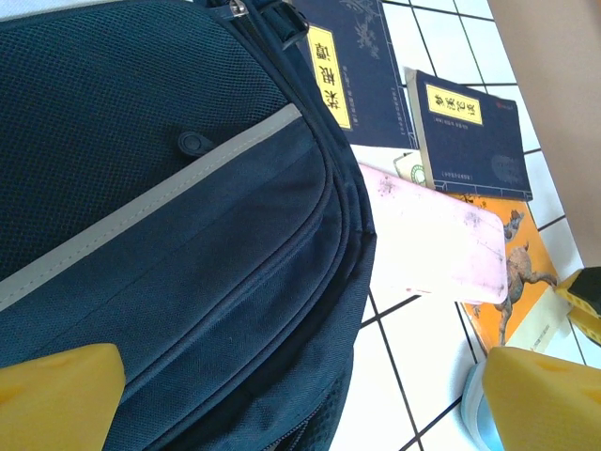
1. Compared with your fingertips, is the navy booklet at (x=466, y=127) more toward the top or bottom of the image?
top
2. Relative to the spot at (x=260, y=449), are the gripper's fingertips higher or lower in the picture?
higher
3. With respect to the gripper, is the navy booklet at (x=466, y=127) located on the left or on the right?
right
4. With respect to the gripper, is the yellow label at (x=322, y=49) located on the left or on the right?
right
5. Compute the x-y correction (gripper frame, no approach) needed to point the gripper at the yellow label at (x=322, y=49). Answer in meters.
0.017 right, 0.068 up
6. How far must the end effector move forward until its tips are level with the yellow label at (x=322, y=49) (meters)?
0.285
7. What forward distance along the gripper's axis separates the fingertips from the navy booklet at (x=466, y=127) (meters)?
0.353
